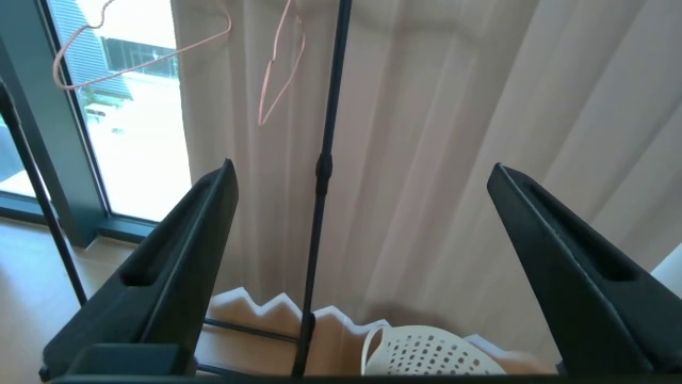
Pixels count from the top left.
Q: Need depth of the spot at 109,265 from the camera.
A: About 57.5 inches.
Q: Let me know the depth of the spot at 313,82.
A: Around 34.2 inches.
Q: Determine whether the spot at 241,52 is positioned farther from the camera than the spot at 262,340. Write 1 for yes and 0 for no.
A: 0
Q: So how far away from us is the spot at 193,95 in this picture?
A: I'd estimate 36.4 inches.
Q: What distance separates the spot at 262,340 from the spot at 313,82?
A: Just about 37.6 inches.
